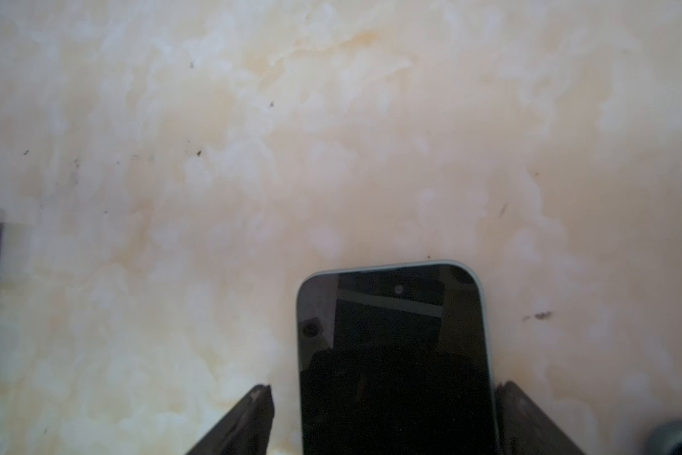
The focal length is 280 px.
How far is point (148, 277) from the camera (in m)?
0.15
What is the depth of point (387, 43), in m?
0.12
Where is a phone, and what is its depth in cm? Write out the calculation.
Pixel: (396, 384)
Edges: (299, 384), (491, 374)
Apparent span = sqrt((491 - 299)^2 + (384 - 374)^2) = 192 px
True span ≈ 7.2 cm
Depth = focal length * true span / apparent span = 280 * 7.2 / 192 = 10.5 cm
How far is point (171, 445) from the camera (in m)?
0.13
